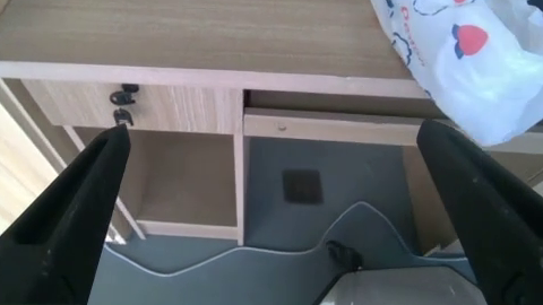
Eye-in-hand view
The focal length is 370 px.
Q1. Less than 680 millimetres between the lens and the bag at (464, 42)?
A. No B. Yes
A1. B

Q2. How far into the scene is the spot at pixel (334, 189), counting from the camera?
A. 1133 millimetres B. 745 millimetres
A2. A

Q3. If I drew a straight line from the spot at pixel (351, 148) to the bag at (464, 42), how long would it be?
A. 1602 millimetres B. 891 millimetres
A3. B

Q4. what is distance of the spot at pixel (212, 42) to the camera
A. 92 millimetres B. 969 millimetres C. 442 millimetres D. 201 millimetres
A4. C

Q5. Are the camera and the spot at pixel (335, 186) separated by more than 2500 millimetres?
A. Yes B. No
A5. B

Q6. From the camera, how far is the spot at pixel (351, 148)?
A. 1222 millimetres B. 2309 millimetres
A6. A

